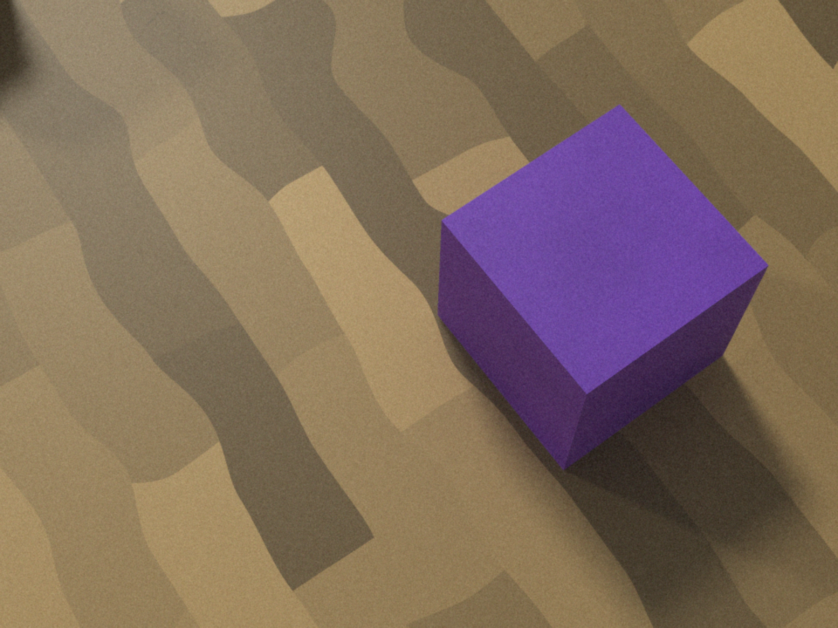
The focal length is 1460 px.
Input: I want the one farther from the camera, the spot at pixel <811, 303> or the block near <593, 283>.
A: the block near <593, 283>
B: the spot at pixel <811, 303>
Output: B
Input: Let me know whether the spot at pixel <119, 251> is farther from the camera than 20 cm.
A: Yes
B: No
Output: A
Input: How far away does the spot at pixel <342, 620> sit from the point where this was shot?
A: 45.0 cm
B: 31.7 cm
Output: B
